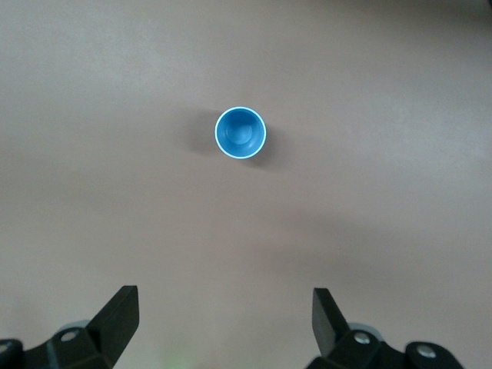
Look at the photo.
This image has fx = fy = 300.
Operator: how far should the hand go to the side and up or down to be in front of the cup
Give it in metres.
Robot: right: 0.000 and up: 0.122
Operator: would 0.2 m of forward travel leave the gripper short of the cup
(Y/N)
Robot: Y
